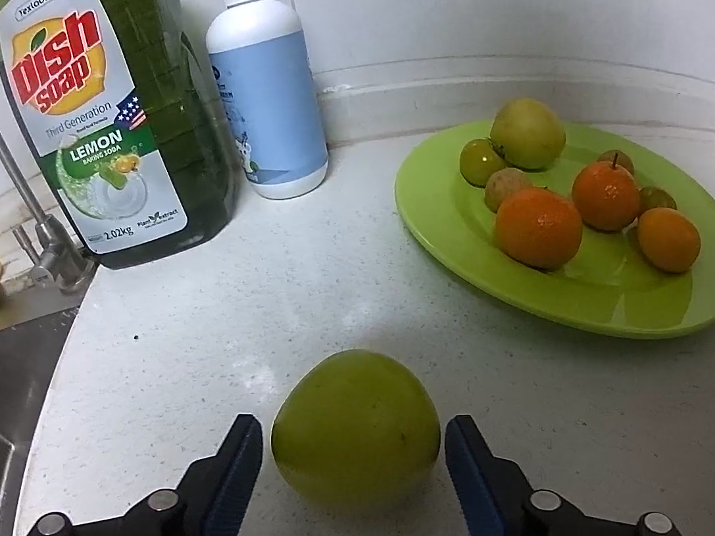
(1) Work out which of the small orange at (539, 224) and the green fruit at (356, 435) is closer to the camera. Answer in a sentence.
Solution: It looks like the green fruit is nearer.
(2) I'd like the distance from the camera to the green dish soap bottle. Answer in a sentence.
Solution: The camera is 14.8 centimeters from the green dish soap bottle.
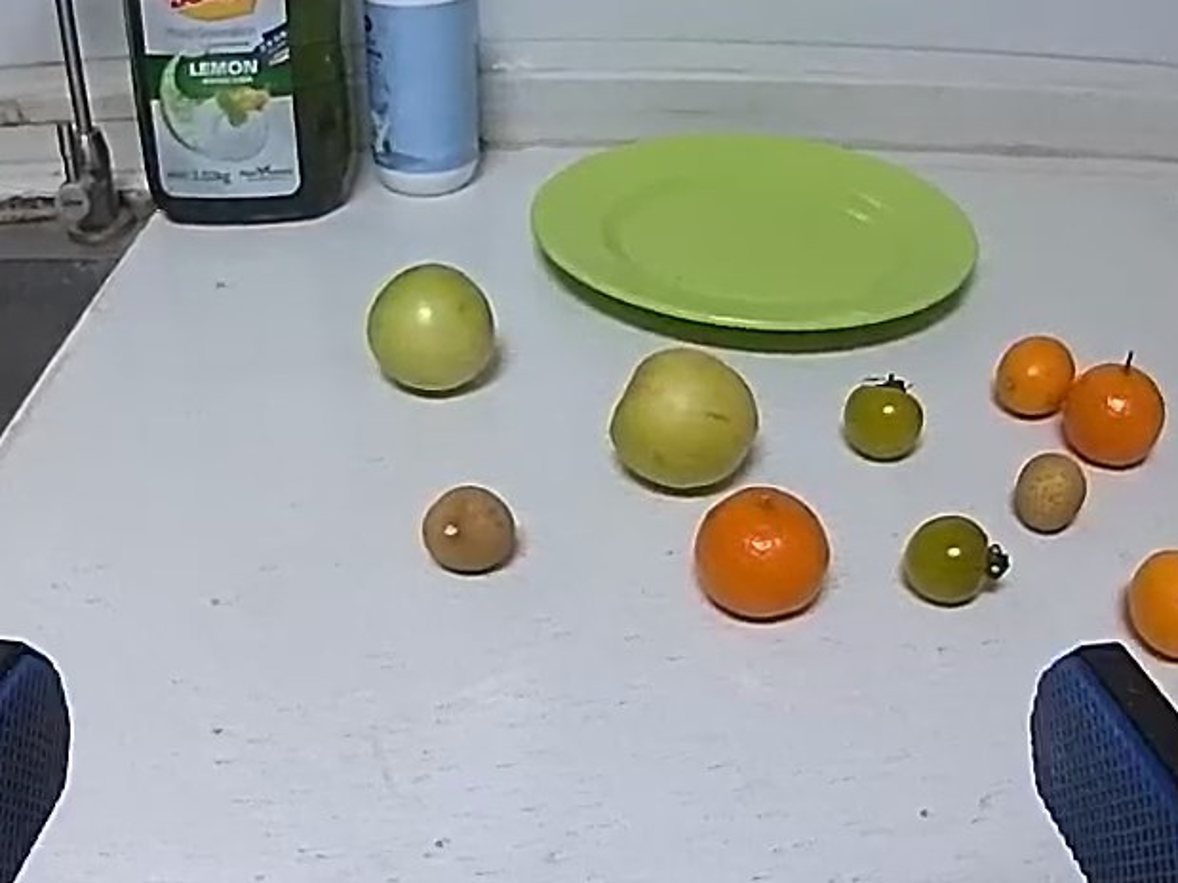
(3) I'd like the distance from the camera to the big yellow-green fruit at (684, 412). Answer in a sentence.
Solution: The camera is 39.3 centimeters from the big yellow-green fruit at (684, 412).
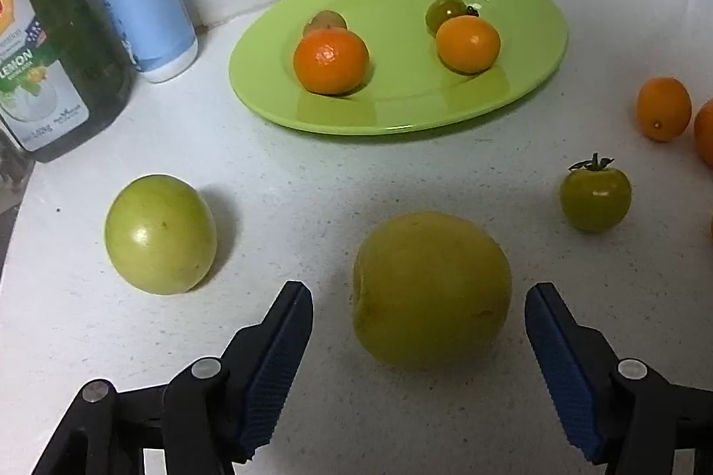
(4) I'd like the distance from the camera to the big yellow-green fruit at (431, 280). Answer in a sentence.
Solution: The camera is 10.6 centimeters from the big yellow-green fruit at (431, 280).
